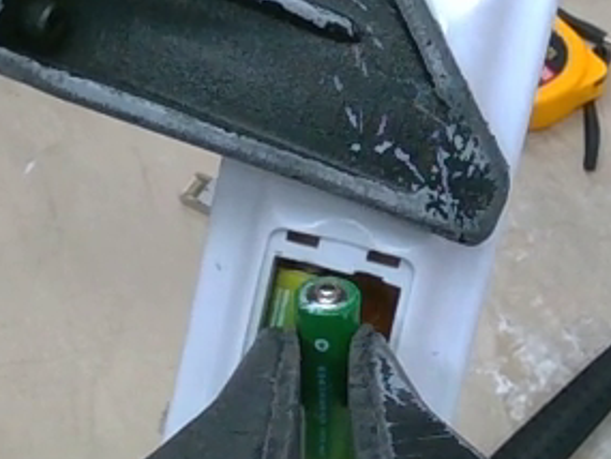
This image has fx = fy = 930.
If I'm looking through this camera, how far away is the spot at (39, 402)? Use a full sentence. Relative to the camera, the spot at (39, 402) sits at a depth of 14.9 in.
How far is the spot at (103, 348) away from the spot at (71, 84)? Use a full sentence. A string stretched from the spot at (103, 348) to the spot at (71, 84) would measure 10.5 in.
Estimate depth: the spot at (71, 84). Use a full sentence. The picture puts the spot at (71, 84) at a depth of 5.2 in.
